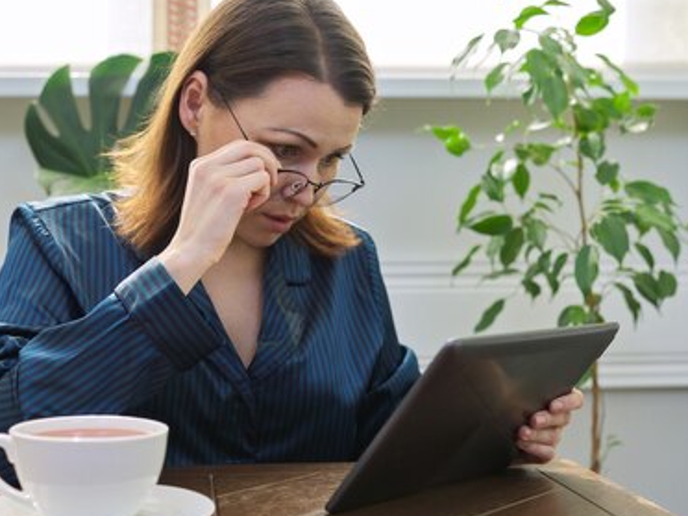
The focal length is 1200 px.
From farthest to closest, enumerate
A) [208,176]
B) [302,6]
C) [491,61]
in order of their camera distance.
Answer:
[491,61] → [302,6] → [208,176]

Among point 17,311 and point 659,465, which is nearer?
point 17,311

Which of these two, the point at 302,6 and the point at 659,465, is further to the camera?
the point at 659,465

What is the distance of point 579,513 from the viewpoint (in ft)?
2.91

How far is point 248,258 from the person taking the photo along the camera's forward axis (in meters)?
1.44

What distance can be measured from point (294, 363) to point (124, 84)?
93 cm

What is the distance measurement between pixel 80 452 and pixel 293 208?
64cm

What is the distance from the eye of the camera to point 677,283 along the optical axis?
2227mm

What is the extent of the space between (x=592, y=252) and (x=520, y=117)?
1.26 feet

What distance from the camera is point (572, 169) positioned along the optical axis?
2.34 m

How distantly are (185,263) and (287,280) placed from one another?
0.29m

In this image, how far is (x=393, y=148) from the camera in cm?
230

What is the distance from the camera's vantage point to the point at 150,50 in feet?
7.44

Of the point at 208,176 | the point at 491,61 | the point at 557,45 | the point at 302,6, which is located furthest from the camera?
the point at 491,61

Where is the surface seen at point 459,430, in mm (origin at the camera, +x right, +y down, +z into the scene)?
(89, 132, 929)

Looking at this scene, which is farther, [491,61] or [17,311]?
[491,61]

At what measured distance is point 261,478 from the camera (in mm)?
1005

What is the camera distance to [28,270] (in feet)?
4.25

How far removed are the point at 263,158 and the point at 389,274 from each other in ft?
3.51

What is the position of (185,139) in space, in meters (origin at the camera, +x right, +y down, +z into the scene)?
(-0.20, -0.15, 1.49)

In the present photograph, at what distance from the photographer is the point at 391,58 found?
2297mm

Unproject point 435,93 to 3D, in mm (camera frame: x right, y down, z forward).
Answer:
(168, -304, 2236)

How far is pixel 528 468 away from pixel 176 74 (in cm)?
67
